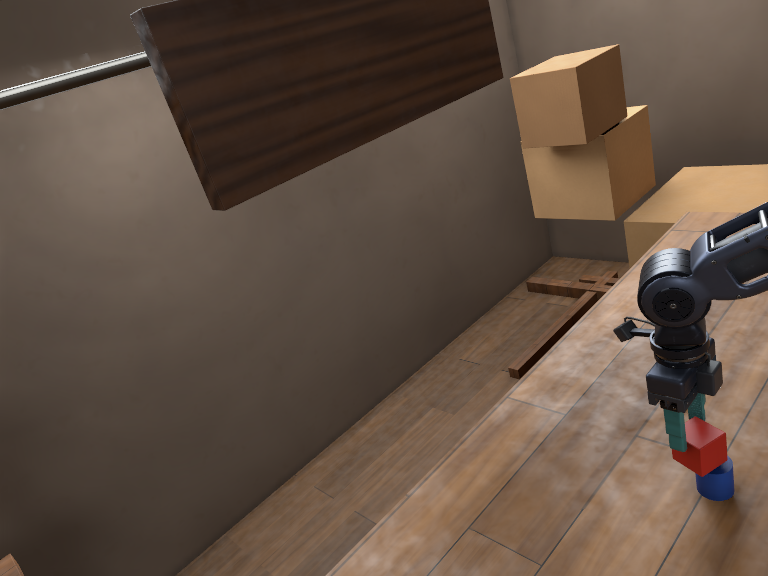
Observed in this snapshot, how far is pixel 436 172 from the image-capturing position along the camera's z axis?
2692 mm

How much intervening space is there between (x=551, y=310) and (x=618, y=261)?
1.819ft

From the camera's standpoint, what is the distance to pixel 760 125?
2.39 m

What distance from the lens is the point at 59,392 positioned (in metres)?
1.72

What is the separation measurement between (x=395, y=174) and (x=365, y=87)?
1.25 metres

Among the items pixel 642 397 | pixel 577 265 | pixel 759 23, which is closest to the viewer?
pixel 642 397

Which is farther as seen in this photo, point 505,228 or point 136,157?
point 505,228

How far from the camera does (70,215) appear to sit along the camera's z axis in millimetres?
1687

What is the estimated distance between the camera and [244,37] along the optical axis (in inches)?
42.13

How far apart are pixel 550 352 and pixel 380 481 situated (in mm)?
1124

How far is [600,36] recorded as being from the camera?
2.66 m

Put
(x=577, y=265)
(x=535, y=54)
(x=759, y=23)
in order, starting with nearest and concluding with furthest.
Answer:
1. (x=759, y=23)
2. (x=535, y=54)
3. (x=577, y=265)

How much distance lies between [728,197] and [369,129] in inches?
57.25

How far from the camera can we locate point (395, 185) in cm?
252.9

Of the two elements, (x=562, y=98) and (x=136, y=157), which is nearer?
(x=136, y=157)

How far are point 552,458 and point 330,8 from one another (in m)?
0.95

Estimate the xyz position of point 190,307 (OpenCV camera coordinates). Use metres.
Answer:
(-0.642, 0.065, 1.964)

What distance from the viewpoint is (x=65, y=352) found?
1.72 m

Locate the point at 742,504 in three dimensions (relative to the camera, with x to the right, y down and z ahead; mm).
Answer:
(496, 300, 819)

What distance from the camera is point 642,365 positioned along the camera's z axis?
1.15 m

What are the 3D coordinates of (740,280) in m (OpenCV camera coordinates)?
(0.411, -0.009, 0.682)

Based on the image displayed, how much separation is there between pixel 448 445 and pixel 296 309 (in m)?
0.77

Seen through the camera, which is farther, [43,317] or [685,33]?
[685,33]
